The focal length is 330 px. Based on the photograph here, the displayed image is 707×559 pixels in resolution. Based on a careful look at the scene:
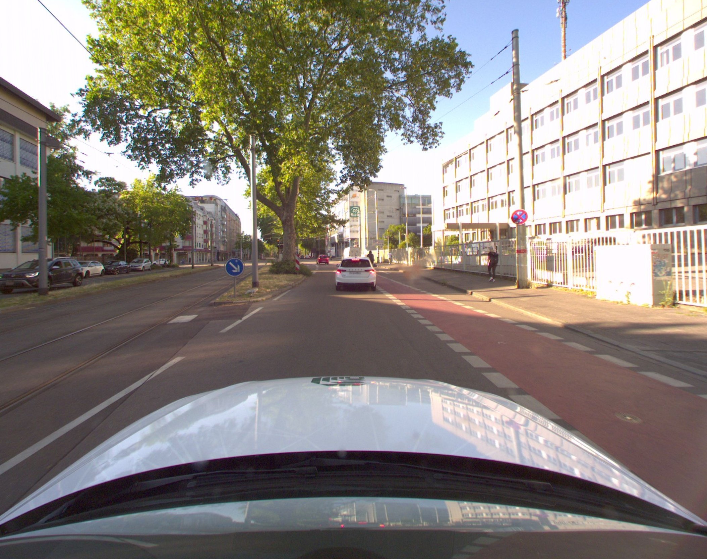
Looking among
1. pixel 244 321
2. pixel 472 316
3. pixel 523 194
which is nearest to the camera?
pixel 244 321

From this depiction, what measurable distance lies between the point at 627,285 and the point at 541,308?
2.34 metres

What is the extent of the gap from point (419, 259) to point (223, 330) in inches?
1124

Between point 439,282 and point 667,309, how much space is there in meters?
10.4

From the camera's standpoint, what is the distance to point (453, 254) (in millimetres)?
23986

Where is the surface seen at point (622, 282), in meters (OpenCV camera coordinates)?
(7.15, 0.04, 9.23)

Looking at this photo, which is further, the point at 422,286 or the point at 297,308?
the point at 422,286

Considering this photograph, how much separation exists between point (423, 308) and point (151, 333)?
6.68 metres

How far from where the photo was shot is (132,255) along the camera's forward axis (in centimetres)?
4631

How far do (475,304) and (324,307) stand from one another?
4651 millimetres

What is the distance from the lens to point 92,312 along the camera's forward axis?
9.08 metres

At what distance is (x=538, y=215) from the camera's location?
143 feet

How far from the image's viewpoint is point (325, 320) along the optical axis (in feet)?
24.5

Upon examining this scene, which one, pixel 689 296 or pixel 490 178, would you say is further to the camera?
pixel 490 178

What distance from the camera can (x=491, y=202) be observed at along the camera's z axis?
173 feet

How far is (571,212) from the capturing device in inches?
1529

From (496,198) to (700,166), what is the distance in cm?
2519

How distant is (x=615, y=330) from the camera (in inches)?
258

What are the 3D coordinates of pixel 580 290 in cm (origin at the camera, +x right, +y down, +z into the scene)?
(759, 32, 1155)

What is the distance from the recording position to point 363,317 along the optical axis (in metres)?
7.91

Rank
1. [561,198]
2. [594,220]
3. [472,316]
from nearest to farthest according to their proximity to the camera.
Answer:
[472,316], [594,220], [561,198]

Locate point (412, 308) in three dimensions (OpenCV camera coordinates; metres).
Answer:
(1.60, 0.78, 9.32)

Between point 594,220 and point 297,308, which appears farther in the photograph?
point 594,220
